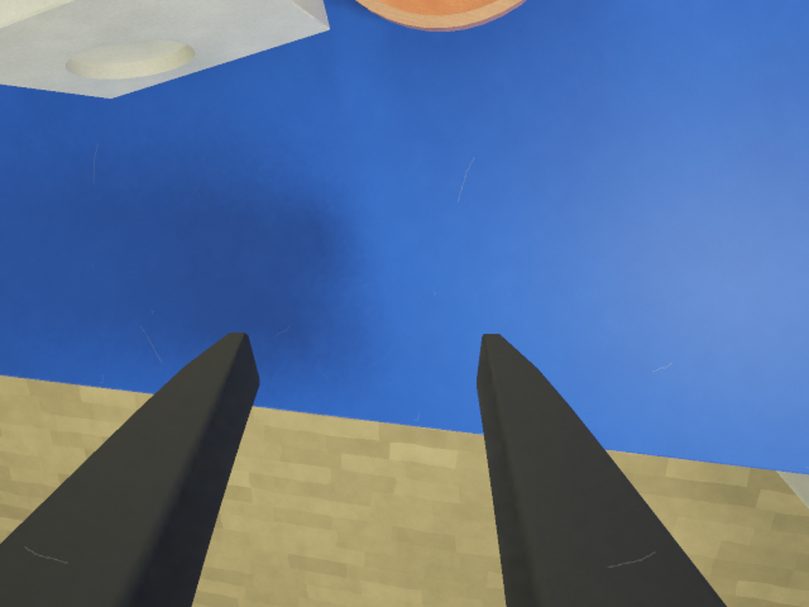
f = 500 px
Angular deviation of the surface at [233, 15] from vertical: 0°
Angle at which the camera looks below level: 70°
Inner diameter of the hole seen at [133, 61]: 4 centimetres
